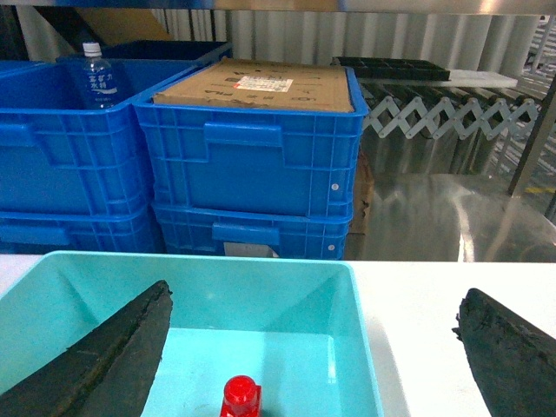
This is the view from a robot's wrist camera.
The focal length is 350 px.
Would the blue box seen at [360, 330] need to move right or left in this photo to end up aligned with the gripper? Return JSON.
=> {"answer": "left"}
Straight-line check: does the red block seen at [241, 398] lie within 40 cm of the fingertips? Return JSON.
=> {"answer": true}
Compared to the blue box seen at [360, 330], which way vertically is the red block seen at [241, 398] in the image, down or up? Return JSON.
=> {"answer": "down"}
